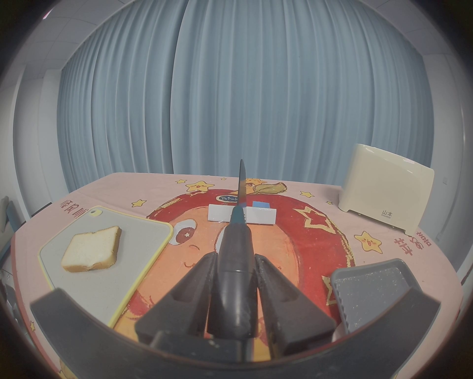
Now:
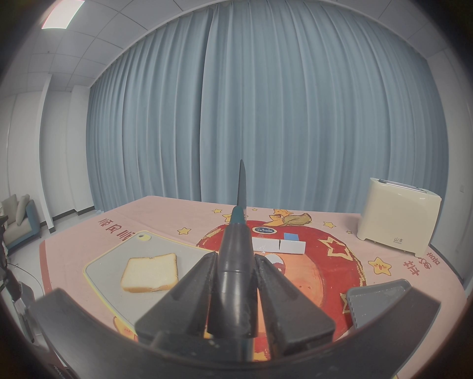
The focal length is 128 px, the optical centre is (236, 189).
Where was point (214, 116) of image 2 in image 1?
[187, 85]
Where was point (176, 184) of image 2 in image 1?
[147, 161]
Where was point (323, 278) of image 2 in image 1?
[298, 255]
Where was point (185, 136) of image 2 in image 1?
[155, 108]
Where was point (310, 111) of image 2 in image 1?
[290, 81]
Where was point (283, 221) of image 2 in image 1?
[254, 189]
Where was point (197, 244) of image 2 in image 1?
[148, 216]
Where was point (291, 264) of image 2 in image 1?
[259, 237]
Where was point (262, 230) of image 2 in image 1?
[228, 199]
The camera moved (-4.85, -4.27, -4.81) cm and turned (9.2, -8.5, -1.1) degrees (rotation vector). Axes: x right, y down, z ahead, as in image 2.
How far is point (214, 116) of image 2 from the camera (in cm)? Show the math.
Same point in image 1: (187, 85)
Lens distortion: too large to triangulate
Depth ≈ 92.9 cm
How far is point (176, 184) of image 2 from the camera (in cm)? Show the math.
Same point in image 1: (147, 161)
Lens distortion: too large to triangulate
Depth ≈ 111.3 cm
